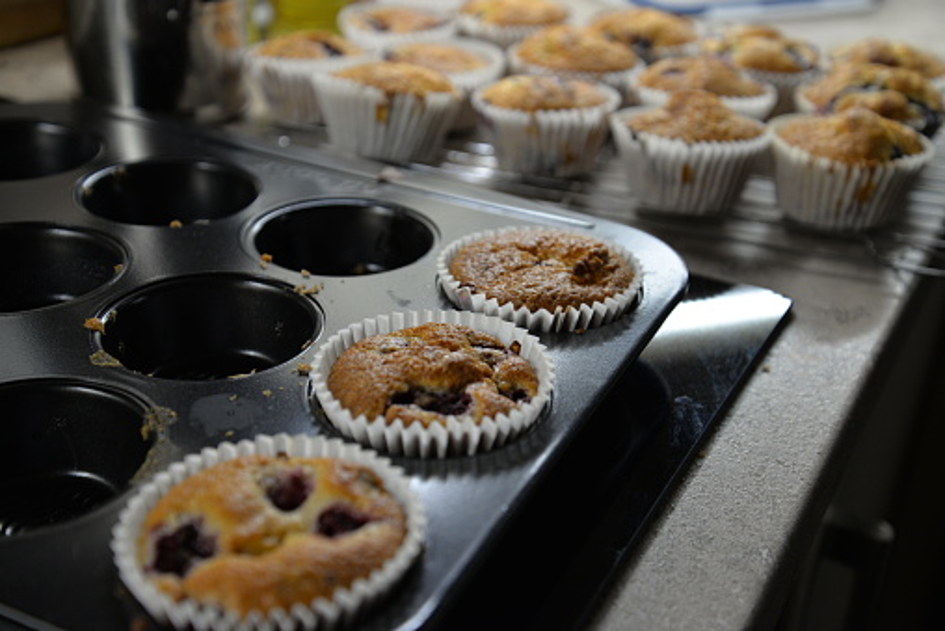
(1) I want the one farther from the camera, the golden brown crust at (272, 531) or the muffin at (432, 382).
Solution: It would be the muffin.
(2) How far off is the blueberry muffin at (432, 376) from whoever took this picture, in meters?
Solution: 0.429 meters, roughly.
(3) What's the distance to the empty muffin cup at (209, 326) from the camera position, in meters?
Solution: Approximately 0.502 meters.
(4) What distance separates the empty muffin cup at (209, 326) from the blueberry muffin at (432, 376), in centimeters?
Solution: ~10.8 centimeters
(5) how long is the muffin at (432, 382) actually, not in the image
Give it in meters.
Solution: I make the muffin at (432, 382) about 0.069 meters.
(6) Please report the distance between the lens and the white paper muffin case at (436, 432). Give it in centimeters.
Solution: It's 39.9 centimeters away.
